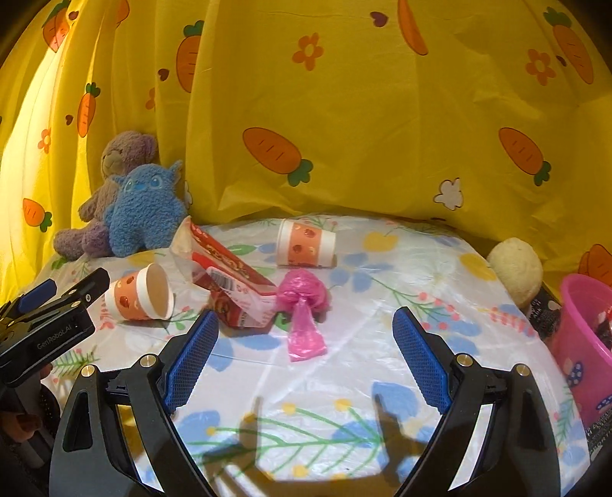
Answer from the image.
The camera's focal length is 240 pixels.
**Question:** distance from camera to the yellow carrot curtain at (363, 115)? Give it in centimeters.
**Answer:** 33.6 centimetres

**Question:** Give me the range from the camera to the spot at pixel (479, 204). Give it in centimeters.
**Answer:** 36.4 centimetres

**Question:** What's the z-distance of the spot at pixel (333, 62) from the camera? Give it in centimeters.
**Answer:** 31.3 centimetres

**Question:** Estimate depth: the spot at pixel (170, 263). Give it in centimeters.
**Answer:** 37.2 centimetres

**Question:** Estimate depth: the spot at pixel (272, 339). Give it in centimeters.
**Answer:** 23.8 centimetres

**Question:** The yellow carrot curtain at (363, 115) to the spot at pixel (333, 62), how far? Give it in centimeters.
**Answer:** 11.7 centimetres

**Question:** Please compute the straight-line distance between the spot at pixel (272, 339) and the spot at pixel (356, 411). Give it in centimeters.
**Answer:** 11.6 centimetres

